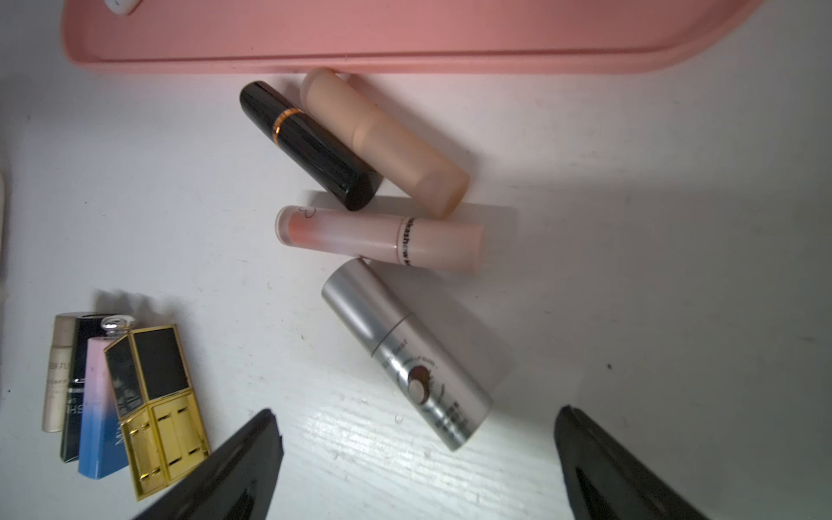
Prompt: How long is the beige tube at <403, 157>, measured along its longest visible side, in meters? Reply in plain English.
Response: My estimate is 0.087 m.

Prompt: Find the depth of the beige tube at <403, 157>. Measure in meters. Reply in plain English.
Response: The camera is 0.115 m from the beige tube at <403, 157>.

